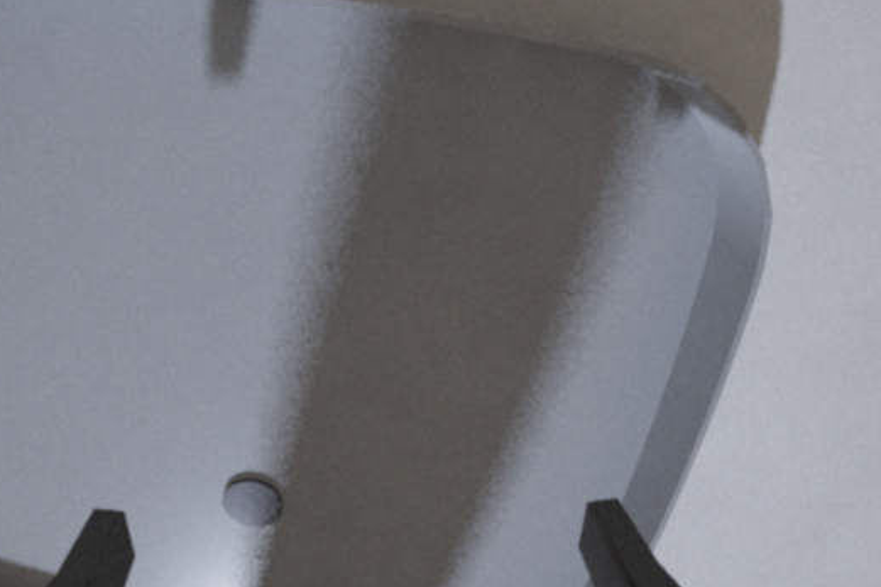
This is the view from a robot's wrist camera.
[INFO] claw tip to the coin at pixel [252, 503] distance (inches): 3.1
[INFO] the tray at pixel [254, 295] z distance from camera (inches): 8.0
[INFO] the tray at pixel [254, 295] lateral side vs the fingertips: left
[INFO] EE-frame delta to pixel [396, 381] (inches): right by 0.5, up by 0.4 and forward by 2.3
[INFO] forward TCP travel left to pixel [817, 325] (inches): 2.2
